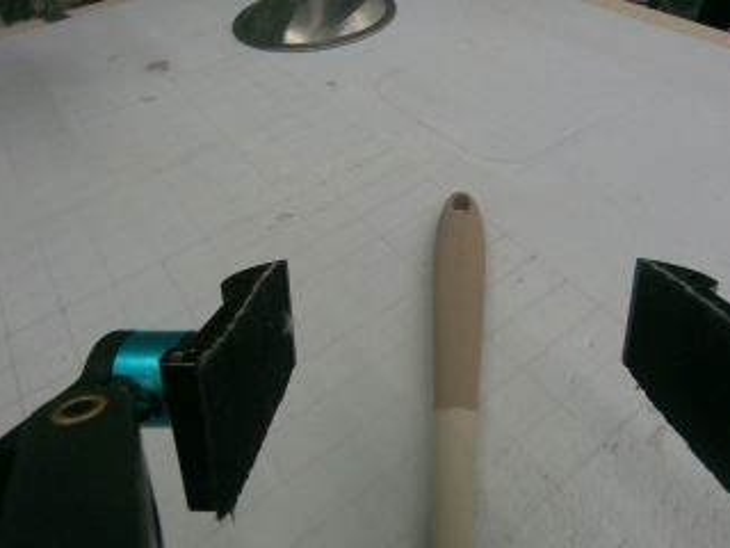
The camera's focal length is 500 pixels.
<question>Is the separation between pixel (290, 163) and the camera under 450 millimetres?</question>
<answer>Yes.</answer>
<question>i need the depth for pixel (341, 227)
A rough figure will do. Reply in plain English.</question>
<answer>Approximately 258 millimetres.</answer>
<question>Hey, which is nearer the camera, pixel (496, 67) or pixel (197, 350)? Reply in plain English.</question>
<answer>It's pixel (197, 350).</answer>
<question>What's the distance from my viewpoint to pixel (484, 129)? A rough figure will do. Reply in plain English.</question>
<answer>303 millimetres from the camera.</answer>
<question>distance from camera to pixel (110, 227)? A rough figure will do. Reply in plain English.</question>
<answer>Estimated at 281 millimetres.</answer>
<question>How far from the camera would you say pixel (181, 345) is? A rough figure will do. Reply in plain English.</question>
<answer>About 75 millimetres from the camera.</answer>
